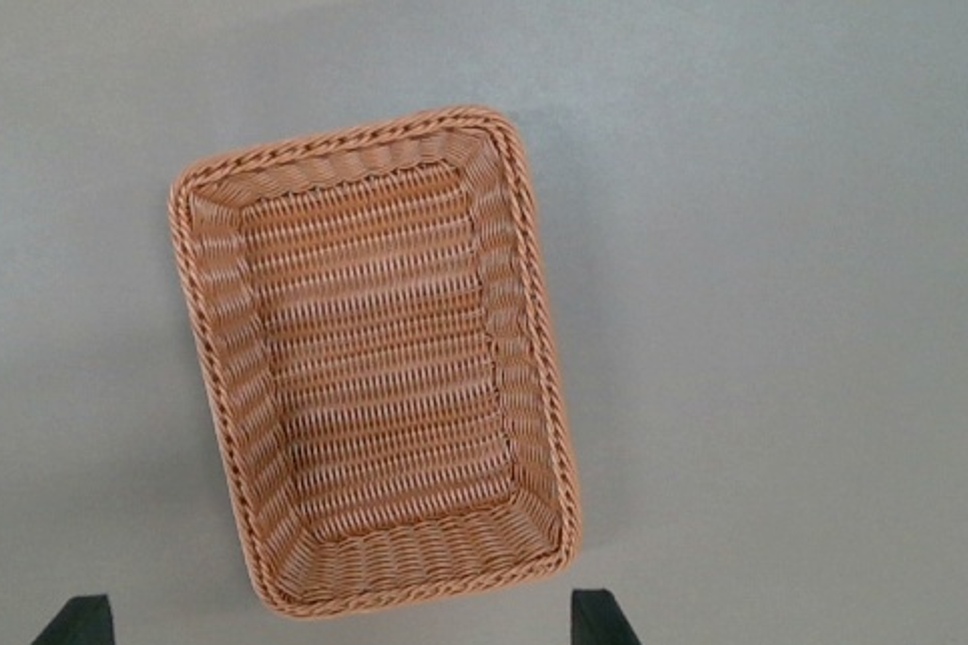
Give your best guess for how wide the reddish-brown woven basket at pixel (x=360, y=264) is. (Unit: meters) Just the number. 0.242
